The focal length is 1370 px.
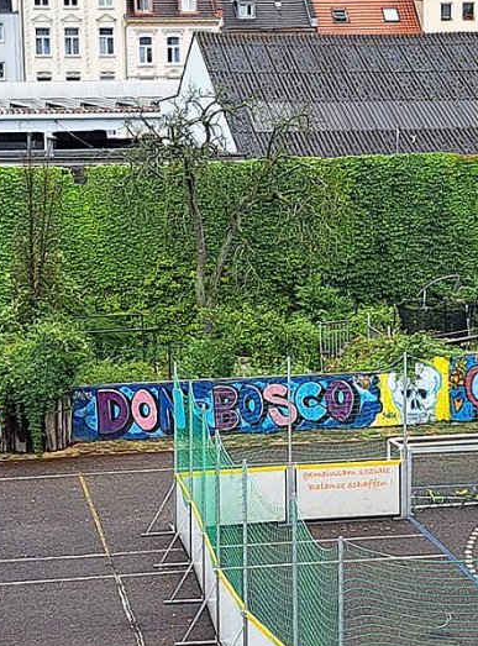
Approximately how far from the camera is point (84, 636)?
1826cm

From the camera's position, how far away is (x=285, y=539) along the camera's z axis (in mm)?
21574

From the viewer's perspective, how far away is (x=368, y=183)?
39.6 m

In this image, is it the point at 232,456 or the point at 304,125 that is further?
the point at 304,125

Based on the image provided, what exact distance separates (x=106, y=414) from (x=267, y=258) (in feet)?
32.6

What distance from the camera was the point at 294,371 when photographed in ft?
109

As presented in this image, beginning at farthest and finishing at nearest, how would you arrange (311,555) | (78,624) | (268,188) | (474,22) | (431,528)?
(474,22) > (268,188) > (431,528) > (78,624) > (311,555)

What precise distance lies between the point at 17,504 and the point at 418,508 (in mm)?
7313

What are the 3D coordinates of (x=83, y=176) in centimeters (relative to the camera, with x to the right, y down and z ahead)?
(-444, -419, 3891)

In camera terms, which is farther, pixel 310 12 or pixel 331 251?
pixel 310 12

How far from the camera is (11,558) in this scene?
72.0ft

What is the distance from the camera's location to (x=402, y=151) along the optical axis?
152 ft

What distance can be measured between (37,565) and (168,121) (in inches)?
762

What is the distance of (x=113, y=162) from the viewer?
4010 cm

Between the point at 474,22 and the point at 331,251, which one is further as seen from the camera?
the point at 474,22

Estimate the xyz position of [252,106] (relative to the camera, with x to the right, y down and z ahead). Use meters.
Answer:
(0.45, -7.08, 44.75)

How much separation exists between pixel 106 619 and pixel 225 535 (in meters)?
2.02

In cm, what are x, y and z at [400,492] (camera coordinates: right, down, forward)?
(281, 294, 2424)

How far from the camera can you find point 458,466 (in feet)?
91.4

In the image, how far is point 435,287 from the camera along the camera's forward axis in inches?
1579

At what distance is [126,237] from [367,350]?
8582mm

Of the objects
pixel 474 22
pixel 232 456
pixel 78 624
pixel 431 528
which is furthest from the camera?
pixel 474 22

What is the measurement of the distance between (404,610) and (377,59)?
36.7m
